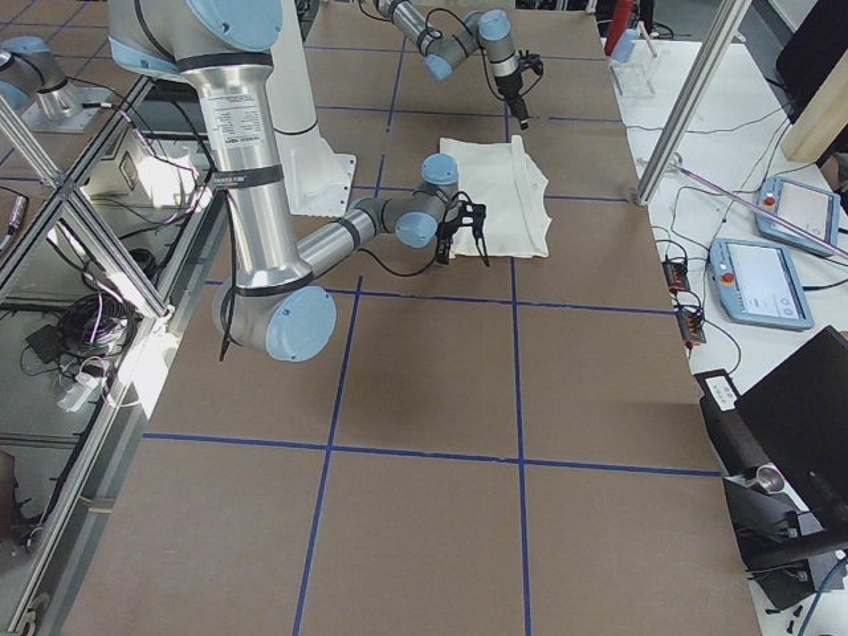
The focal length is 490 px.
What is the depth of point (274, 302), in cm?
68.9
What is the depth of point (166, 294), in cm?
214.1
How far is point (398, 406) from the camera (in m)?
1.071
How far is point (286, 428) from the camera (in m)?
1.043
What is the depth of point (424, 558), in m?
0.899
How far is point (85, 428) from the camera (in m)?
1.781
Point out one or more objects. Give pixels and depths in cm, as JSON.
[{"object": "black laptop", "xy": [795, 420], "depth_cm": 87.8}, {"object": "clear acrylic rack", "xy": [636, 77], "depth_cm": 197.5}, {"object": "blue plastic cup", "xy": [622, 52], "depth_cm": 196.9}, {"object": "white grabber stick tool", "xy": [676, 162], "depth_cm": 166.6}, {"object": "red cylinder canister", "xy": [620, 19], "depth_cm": 200.6}, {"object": "aluminium frame post", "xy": [726, 21], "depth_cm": 101.3}]
